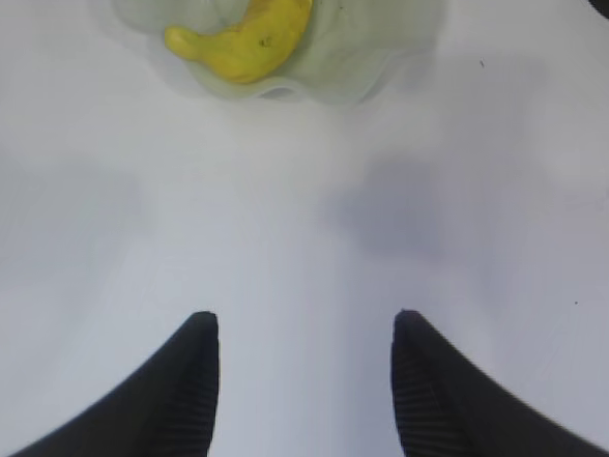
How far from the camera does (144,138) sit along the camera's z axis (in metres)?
0.335

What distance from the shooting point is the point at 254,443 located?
30.7 cm

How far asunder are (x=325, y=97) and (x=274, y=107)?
4.0 centimetres

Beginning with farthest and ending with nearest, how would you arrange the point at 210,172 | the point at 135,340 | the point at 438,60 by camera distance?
the point at 438,60
the point at 210,172
the point at 135,340

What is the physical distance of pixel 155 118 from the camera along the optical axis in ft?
1.111

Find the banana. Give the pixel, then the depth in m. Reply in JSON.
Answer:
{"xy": [251, 29], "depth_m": 0.299}

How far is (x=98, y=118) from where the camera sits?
33.5cm

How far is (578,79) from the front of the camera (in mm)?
378

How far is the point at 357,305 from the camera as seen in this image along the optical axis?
329 millimetres

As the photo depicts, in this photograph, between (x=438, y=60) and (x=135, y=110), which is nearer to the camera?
(x=135, y=110)

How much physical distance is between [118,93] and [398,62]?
19.6 cm

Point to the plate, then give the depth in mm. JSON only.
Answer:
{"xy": [380, 45], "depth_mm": 362}

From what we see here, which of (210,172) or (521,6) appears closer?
(210,172)

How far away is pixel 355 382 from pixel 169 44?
0.741 ft

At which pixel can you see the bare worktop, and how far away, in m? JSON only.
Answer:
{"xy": [297, 221], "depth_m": 0.335}

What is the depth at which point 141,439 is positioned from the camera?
71mm

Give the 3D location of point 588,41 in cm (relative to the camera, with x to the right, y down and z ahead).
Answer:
(21.3, -14.0, 38.5)

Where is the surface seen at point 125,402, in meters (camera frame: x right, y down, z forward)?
(-0.028, 0.027, 0.081)

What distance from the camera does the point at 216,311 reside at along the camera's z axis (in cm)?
31.9

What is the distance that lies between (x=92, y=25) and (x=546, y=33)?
1.075ft
